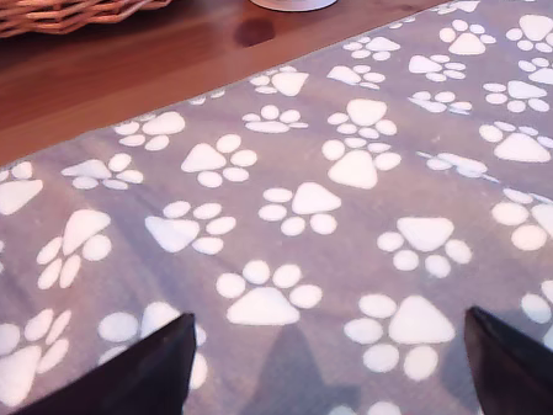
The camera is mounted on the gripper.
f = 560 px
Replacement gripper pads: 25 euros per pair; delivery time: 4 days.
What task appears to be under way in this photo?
Possibly handling or smoothing a blanket
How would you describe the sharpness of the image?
The image is slightly soft, but the printed pattern remains clear.
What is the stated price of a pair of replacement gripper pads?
25 euros
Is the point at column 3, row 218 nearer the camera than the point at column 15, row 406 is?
No
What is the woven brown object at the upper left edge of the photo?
A wicker basket
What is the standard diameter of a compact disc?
12 centimetres
